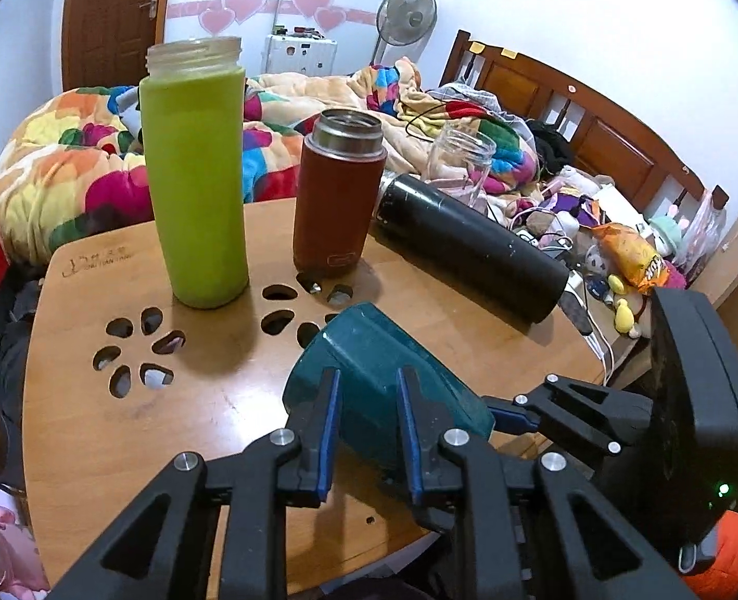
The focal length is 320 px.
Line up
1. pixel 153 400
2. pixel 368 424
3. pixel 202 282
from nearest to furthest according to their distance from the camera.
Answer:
pixel 368 424
pixel 153 400
pixel 202 282

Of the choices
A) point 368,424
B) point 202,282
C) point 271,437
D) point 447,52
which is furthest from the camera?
point 447,52

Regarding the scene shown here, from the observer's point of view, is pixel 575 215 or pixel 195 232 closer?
pixel 195 232

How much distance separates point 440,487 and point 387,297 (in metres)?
0.21

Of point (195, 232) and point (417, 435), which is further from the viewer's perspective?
point (195, 232)

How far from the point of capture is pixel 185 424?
0.16 meters

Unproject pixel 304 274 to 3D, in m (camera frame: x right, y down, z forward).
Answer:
(-0.055, -0.022, 0.270)

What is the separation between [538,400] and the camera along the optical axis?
0.515 feet

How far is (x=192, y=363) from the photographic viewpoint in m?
0.19

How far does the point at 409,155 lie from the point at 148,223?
22.73 inches

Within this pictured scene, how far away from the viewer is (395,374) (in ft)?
0.44

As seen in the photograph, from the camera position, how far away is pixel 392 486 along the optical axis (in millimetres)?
134

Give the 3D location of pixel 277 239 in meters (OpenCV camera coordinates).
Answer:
(-0.087, -0.057, 0.293)

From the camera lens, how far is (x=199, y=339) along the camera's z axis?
204 millimetres

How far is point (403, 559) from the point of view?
10.77 inches

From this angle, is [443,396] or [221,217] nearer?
[443,396]

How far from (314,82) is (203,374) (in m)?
1.08

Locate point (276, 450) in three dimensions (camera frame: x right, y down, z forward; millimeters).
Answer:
(-25, 40, 76)

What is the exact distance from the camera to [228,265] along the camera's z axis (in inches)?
8.15

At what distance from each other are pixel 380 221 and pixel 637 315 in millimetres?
813

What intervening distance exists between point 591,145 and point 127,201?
145.1 centimetres

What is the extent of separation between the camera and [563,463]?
2.55 inches

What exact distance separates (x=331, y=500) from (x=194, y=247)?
0.567 feet
